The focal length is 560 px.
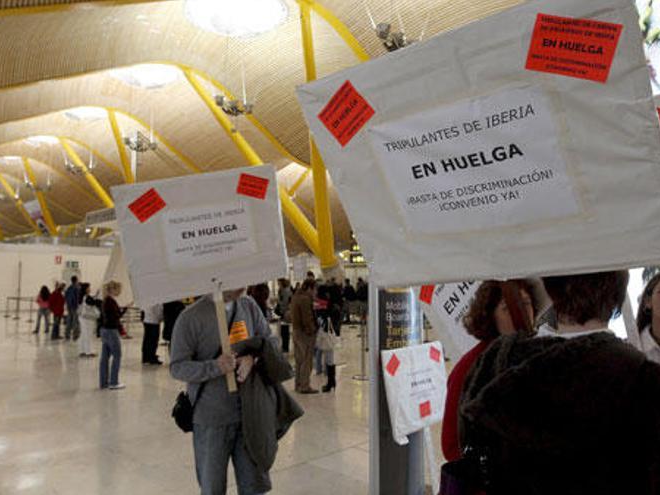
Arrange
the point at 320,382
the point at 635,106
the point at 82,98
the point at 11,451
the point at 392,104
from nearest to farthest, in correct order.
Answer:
the point at 635,106, the point at 392,104, the point at 11,451, the point at 320,382, the point at 82,98

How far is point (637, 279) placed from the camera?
320cm

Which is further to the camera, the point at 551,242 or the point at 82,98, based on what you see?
the point at 82,98

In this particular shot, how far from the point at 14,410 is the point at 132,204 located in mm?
5484

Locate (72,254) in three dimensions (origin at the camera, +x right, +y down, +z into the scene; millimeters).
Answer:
(-14238, 389, 30964)

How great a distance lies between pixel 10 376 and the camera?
9461mm

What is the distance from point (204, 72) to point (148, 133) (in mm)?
8504

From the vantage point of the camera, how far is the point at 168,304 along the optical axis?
1030 cm

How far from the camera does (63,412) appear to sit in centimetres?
697

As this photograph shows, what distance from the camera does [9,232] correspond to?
186 feet

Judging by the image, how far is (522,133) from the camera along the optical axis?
4.56 ft

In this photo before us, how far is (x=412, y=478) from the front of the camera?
150 inches

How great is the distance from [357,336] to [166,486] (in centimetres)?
1224

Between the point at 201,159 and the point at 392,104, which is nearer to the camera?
the point at 392,104

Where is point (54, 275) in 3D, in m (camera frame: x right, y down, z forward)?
(-14.68, 1.49, 29.84)

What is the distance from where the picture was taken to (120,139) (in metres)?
26.3

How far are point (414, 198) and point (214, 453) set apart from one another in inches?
76.7

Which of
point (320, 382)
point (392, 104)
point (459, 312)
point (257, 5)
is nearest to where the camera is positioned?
point (392, 104)

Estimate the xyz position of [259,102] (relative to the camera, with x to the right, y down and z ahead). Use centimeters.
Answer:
(-239, -492, 1896)

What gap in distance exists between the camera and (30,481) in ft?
15.0

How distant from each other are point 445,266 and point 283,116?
59.5 feet

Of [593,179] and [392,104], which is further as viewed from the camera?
[392,104]

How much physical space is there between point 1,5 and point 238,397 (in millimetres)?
9254
